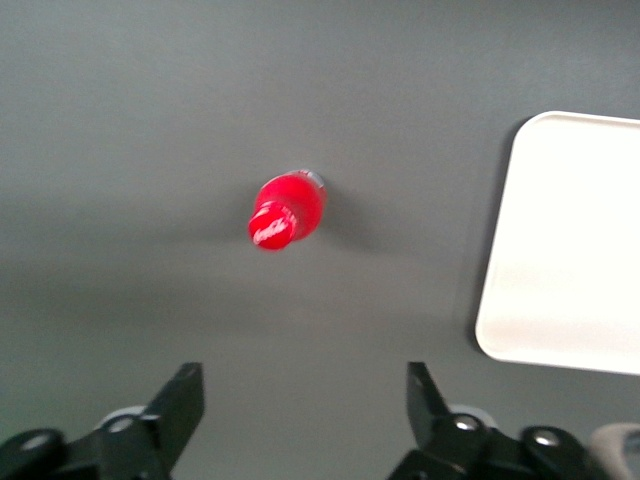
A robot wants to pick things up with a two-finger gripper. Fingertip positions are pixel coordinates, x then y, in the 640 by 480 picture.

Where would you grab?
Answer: [[270, 261], [293, 174]]

